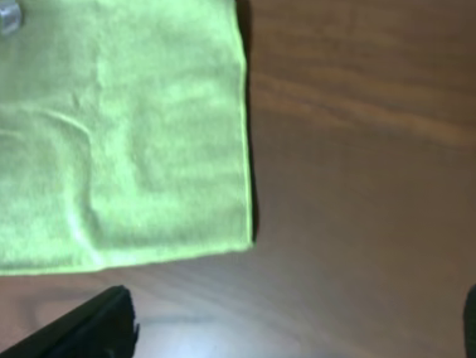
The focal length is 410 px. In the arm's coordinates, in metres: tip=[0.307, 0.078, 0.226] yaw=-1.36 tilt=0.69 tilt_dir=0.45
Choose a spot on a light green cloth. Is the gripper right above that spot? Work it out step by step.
Light green cloth: pixel (105, 179)
Where the gripper would land: (350, 281)
Offset right in the image: about -0.225 m
Offset up in the image: about 0.087 m
Image right, in the arm's axes = (cos(yaw), sin(yaw)) = (cos(-1.36), sin(-1.36)) = (0.209, -0.978)
Image up, in the arm's axes = (-sin(yaw), cos(yaw)) = (0.978, 0.209)
Move = offset right * image right + offset up * image up = -0.225 * (0.209, -0.978) + 0.087 * (0.978, 0.209) = (0.038, 0.238) m
Target = tip + move = (0.307, 0.078) + (0.038, 0.238) = (0.345, 0.316) m
Length of the move = sqrt(0.038^2 + 0.238^2) = 0.241 m
Lined up (within 0.02 m)? 0.241 >= 0.02, so no
